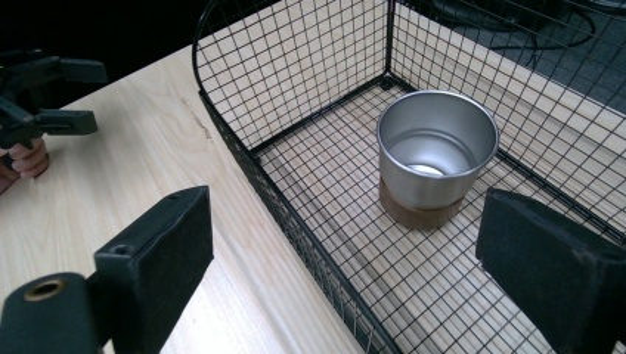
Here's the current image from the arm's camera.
[request] Give me the range from the camera to the spot at pixel (x=613, y=208). Report lengths in metres. Leave out the unit.
[reply] 0.258
[request] Estimate the distance between the camera and the cup. Report lengths in metres. Leave out the unit.
[reply] 0.274
